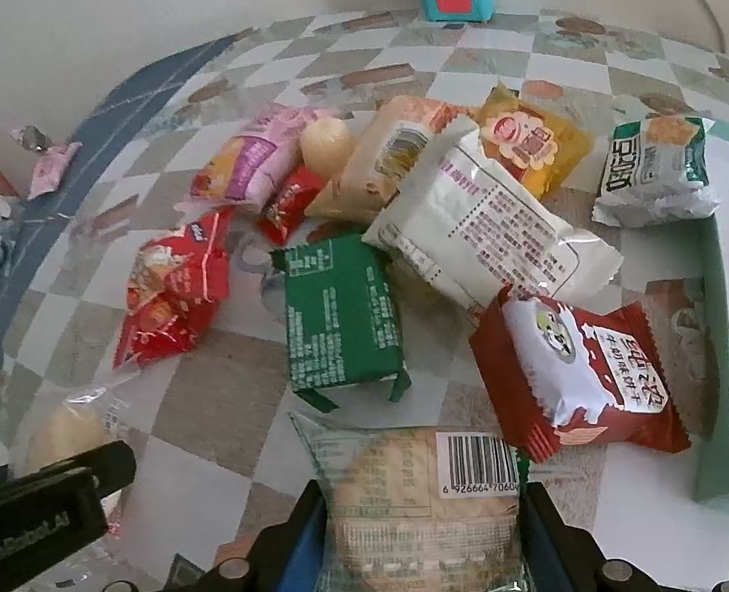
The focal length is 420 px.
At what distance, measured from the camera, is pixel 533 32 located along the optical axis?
1.089 feet

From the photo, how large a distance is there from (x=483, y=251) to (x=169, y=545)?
0.180 meters

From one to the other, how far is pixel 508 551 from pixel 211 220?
201 mm

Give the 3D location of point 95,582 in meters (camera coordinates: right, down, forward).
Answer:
(-0.146, 0.132, 0.141)

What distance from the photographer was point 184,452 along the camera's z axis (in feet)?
0.556

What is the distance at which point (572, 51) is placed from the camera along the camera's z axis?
29.9cm

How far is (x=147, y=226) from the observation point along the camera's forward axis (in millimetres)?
276

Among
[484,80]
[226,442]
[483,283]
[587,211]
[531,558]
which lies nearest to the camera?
[531,558]

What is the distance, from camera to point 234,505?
0.493 ft

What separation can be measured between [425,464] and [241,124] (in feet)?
1.039

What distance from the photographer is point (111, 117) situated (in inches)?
18.90

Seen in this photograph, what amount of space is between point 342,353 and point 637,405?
0.332 ft

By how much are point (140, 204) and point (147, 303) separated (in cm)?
14.9

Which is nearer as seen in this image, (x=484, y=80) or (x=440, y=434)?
(x=440, y=434)

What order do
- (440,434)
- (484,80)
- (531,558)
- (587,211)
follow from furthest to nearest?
(484,80) → (587,211) → (440,434) → (531,558)

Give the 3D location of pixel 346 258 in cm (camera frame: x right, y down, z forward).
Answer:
(-0.8, -1.6, 17.2)

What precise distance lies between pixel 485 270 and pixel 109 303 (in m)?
0.236

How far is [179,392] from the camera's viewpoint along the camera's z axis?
0.617 ft

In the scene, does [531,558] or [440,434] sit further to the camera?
[440,434]

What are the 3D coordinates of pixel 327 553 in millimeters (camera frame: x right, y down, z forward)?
(-11, 64, 91)

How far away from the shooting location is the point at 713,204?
0.133 metres

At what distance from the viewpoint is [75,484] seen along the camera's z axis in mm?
83

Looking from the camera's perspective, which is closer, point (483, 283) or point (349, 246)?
point (483, 283)
